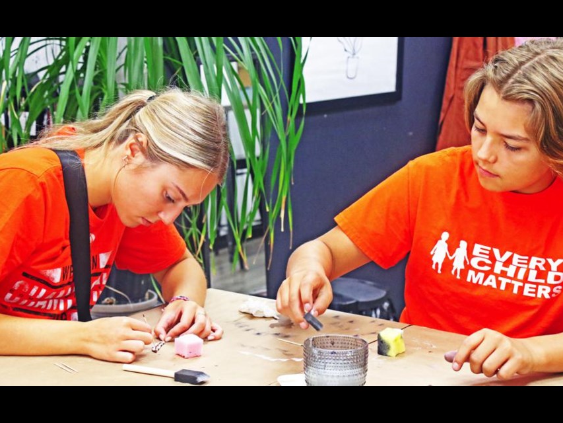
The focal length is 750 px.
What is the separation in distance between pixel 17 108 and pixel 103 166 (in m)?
0.94

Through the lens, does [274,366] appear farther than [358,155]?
No

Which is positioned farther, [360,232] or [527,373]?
[360,232]

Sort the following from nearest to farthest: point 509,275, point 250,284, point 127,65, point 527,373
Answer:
point 527,373, point 509,275, point 127,65, point 250,284

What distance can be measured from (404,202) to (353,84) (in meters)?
1.42

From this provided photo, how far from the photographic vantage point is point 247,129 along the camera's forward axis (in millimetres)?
2256

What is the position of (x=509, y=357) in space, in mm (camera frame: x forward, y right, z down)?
(1307, 400, 255)

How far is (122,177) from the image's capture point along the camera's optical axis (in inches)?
61.9

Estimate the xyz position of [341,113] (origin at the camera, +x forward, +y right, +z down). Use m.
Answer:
(3.16, 0.25, -0.41)

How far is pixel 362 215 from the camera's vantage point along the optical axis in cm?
182

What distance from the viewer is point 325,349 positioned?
4.17 ft

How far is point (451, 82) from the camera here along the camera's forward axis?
319 cm

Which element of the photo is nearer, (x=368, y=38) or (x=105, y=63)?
(x=105, y=63)

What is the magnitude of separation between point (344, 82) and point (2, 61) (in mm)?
1434

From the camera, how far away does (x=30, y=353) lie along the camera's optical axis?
140 cm

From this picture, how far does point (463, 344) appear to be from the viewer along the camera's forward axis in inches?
52.1

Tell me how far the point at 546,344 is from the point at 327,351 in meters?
0.42

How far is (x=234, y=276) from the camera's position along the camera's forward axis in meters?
3.12

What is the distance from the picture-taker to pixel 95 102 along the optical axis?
7.78 ft

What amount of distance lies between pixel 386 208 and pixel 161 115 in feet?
1.95

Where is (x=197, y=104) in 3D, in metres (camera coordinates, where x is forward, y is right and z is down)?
(1.61, -0.18, -0.23)

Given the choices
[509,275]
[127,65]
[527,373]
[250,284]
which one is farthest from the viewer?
[250,284]

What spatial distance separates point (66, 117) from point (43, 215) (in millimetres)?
834
